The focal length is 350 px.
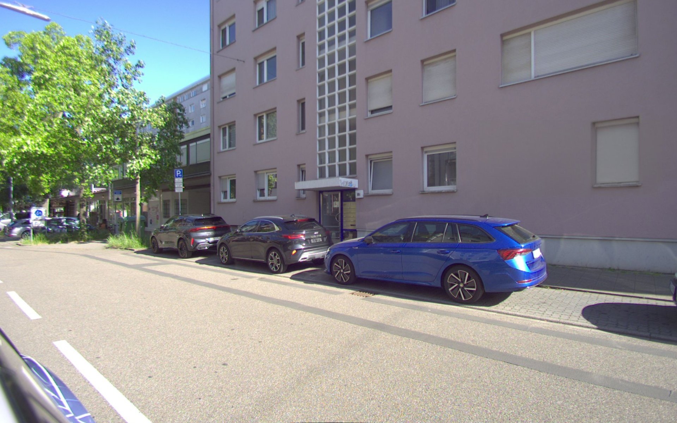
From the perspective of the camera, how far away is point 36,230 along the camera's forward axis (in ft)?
80.0

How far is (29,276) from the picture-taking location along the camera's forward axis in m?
9.20

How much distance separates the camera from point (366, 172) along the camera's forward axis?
1282 centimetres

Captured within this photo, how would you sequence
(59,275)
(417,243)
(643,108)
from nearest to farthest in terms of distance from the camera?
(417,243), (643,108), (59,275)

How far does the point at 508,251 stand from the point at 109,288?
8.01m

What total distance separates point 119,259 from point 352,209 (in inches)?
356

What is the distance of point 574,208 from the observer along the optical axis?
28.1 ft

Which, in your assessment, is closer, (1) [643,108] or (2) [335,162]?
(1) [643,108]

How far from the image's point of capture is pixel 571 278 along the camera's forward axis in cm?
731

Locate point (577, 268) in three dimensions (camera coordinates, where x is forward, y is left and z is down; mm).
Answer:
(8358, -5801, 1354)

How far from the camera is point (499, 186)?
972 cm

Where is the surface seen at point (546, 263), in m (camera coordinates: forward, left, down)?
(6.17, -3.73, 0.90)

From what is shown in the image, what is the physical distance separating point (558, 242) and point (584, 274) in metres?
1.29

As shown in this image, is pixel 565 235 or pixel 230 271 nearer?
pixel 565 235

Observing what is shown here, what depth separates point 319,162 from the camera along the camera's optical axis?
14735 mm

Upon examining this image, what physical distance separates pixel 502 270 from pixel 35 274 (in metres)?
11.6

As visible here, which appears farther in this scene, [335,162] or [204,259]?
[335,162]

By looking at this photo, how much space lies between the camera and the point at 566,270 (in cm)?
832

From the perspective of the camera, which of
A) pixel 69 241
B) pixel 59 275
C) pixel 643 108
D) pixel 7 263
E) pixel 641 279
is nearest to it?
pixel 641 279

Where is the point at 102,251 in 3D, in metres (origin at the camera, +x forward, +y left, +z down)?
(16.98, 11.16, 1.94)

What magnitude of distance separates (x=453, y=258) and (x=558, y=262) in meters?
4.37

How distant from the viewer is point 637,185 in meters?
7.79

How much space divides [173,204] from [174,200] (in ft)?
1.11
